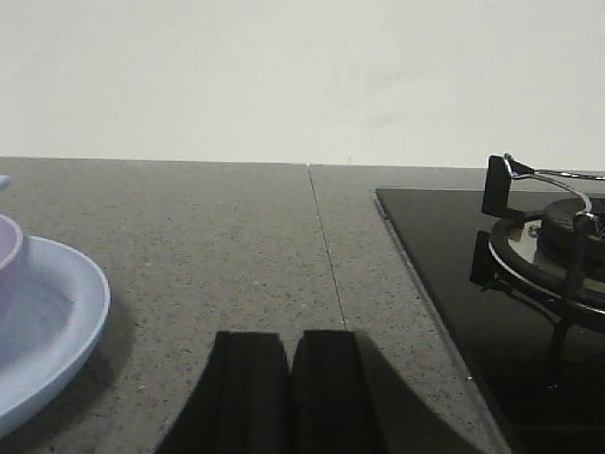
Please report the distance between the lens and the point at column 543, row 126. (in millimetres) Roughly 690mm.
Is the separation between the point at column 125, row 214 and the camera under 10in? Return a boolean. False
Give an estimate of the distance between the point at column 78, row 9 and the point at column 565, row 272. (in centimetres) Roughly 52.4cm.
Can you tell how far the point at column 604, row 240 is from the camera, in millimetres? Roughly 400mm.
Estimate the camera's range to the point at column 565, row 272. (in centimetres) Roughly 41.3cm.
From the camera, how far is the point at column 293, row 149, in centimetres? Roughly 68.1cm.
